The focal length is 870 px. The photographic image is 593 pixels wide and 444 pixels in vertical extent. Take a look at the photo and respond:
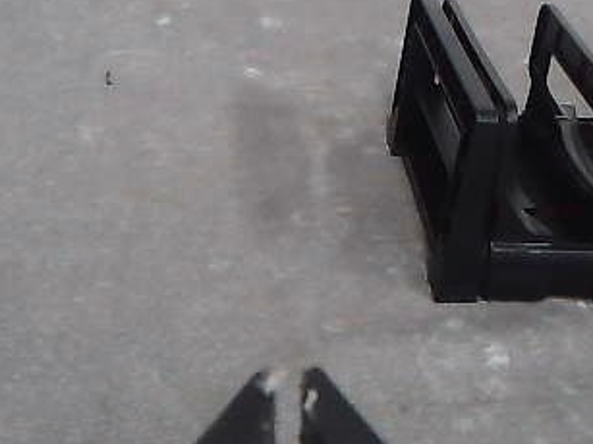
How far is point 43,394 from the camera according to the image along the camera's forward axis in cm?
27.6

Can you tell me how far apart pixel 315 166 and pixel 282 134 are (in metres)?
0.033

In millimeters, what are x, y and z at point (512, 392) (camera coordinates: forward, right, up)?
(292, 71, -56)

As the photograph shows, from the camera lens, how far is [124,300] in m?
0.315

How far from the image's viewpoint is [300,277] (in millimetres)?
333

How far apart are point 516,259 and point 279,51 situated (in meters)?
0.232

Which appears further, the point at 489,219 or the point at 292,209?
the point at 292,209

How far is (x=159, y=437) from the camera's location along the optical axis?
0.871 feet

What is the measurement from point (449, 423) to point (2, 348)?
0.146 meters

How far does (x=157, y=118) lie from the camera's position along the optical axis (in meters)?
0.424

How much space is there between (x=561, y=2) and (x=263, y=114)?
28.0cm

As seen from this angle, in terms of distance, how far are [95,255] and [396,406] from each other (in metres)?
0.128

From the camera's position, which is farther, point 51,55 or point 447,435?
point 51,55

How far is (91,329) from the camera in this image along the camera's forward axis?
301mm

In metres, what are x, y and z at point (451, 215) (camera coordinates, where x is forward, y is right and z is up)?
(0.310, 0.054, 0.002)

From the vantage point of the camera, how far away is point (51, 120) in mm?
416

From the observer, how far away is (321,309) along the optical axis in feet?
1.044

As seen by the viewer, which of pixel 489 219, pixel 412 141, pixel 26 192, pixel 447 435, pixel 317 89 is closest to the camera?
pixel 447 435

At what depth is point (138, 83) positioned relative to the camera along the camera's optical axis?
454mm

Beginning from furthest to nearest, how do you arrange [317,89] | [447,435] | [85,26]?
[85,26]
[317,89]
[447,435]

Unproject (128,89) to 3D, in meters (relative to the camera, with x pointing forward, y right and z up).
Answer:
(0.447, -0.086, 0.068)

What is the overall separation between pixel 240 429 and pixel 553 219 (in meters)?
0.285

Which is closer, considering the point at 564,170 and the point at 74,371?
the point at 74,371
